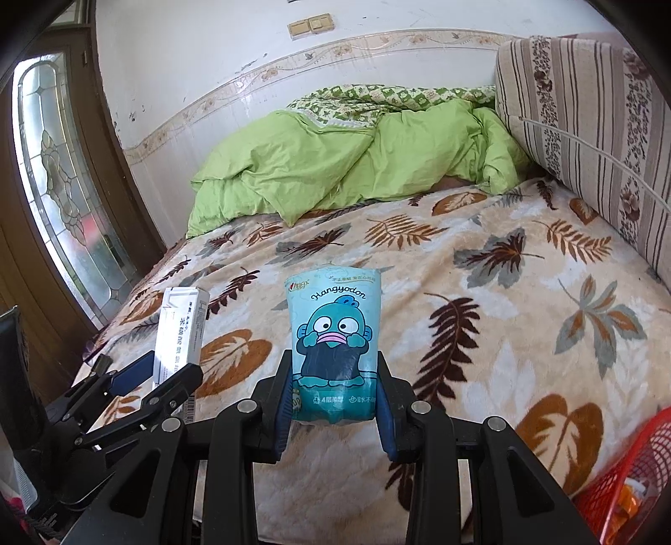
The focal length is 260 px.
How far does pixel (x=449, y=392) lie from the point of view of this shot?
Roughly 18.9 centimetres from the viewpoint.

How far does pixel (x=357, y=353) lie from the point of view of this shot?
Roughly 10.2 centimetres from the viewpoint.

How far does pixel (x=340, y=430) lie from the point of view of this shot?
Roughly 19.4 centimetres from the viewpoint.

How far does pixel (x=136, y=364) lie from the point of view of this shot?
Roughly 16.0 centimetres from the viewpoint.

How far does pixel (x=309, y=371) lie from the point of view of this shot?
Roughly 10.0 centimetres from the viewpoint.

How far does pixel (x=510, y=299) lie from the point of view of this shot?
Roughly 24.8 centimetres from the viewpoint.

